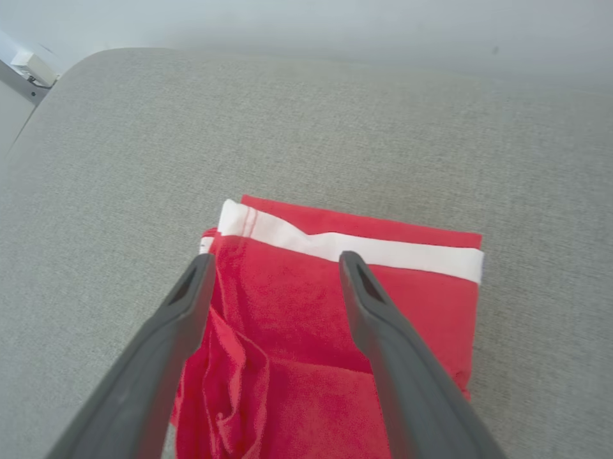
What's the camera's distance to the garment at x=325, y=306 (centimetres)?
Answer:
17.0 centimetres
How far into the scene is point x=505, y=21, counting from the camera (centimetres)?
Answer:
35.3 centimetres
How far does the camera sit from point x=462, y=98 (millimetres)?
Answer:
257 millimetres
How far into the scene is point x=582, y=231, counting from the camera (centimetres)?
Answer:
19.3 centimetres
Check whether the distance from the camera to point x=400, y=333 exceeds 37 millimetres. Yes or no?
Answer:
Yes
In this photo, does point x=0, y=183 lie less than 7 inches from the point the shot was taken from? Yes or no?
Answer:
No
